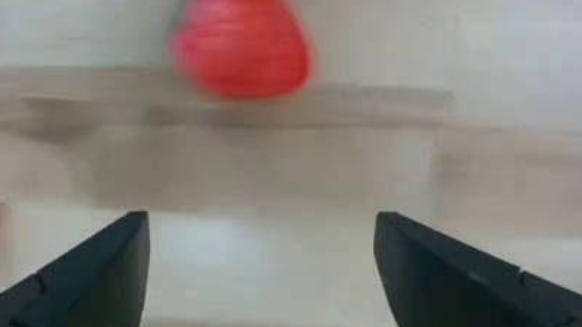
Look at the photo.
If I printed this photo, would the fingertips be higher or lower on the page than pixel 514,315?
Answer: In the photo, the fingertips appear higher than pixel 514,315.
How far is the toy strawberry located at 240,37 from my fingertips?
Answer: The gap is 6.9 cm.
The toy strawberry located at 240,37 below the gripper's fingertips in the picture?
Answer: No.
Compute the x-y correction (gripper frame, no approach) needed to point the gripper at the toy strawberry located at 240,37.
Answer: It's 0.7 cm to the left and 3.6 cm up.
